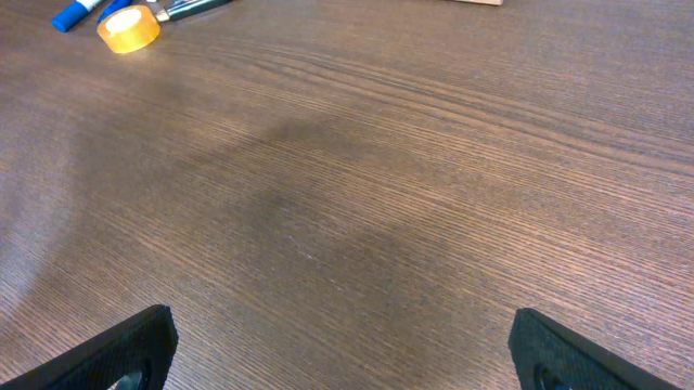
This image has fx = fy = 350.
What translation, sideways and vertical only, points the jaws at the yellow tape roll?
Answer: Left: 8.6 in, then up: 3.0 in.
